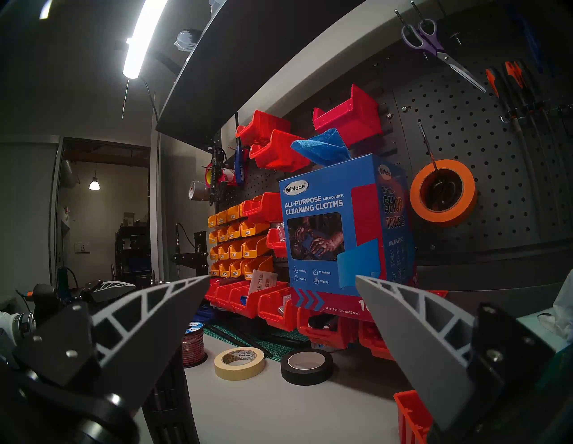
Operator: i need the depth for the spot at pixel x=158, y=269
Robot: roughly 4.6 feet
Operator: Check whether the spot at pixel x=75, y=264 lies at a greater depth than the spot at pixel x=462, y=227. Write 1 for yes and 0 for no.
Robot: 1
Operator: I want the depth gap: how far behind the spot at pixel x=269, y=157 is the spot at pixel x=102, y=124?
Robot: roughly 4.8 feet
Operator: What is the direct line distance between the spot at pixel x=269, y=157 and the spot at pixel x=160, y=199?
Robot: roughly 4.3 feet
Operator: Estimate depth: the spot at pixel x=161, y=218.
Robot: roughly 5.0 feet
